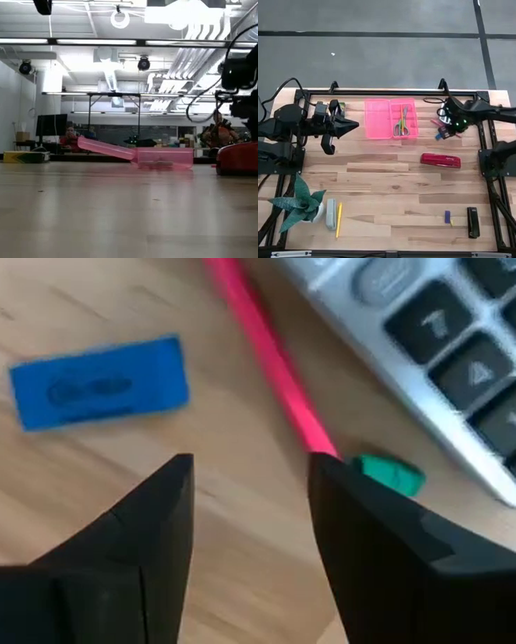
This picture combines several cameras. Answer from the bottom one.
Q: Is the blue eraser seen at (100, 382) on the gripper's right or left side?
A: left
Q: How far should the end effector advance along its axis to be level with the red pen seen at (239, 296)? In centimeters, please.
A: 3.2 cm
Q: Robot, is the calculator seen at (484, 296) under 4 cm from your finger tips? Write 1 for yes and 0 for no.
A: 0
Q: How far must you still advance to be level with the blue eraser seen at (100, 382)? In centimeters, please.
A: 3.3 cm
